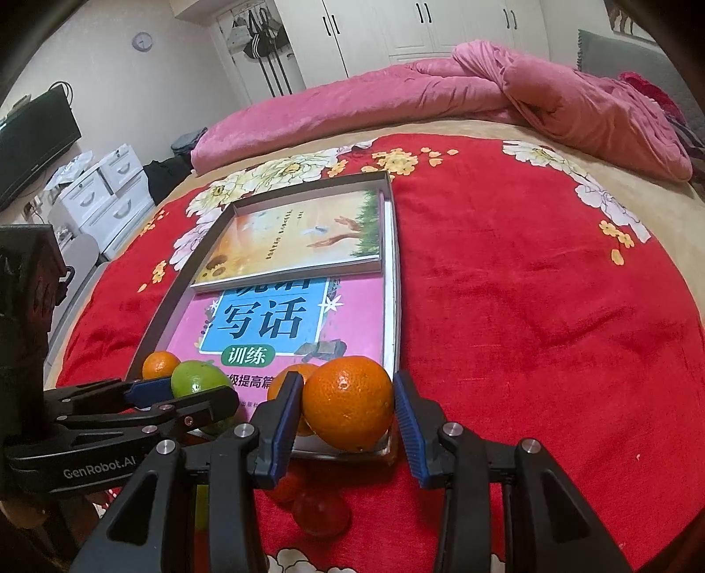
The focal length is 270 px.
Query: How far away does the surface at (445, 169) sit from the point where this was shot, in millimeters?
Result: 299 millimeters.
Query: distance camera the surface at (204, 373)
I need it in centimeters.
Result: 15.3 centimeters.
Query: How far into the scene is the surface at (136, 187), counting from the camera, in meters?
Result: 1.056 meters.
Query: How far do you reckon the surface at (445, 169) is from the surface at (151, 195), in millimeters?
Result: 1618 millimeters.
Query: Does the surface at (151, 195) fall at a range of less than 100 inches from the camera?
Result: Yes.
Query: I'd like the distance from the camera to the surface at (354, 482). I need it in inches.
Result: 5.0 inches.
